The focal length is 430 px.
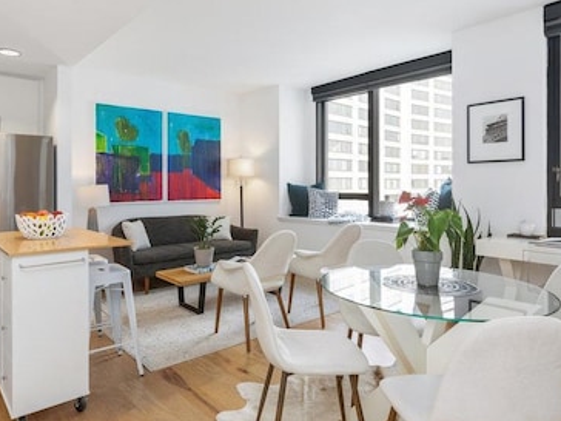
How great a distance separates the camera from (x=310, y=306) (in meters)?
4.29

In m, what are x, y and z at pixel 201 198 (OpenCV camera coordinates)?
(-1.12, -0.16, 5.79)

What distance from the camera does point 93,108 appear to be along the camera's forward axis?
4798mm

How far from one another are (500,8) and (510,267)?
78.2 inches

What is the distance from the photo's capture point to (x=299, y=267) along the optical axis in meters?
3.78

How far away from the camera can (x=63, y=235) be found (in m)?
2.46

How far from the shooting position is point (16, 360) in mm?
1909

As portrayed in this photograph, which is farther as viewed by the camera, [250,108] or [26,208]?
[250,108]

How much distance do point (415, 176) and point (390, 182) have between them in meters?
0.30

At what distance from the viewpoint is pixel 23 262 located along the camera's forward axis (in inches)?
75.5

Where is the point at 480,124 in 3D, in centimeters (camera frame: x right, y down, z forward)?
(166, -73, 390)

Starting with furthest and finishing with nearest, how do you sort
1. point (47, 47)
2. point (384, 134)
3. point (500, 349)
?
point (384, 134), point (47, 47), point (500, 349)

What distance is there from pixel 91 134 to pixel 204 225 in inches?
76.3

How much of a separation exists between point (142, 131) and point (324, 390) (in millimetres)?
3891

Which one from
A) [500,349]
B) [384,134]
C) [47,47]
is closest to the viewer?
[500,349]

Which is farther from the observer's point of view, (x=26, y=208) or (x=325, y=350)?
(x=26, y=208)

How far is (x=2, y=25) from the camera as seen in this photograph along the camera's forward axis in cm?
279

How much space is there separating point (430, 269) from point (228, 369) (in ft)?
4.81

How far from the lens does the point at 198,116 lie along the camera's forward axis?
5.78 m

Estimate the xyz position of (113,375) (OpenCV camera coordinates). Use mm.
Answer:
(-1078, 1059, 2598)

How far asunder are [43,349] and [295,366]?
50.3 inches

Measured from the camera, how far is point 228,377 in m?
2.66

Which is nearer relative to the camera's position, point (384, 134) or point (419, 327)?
point (419, 327)
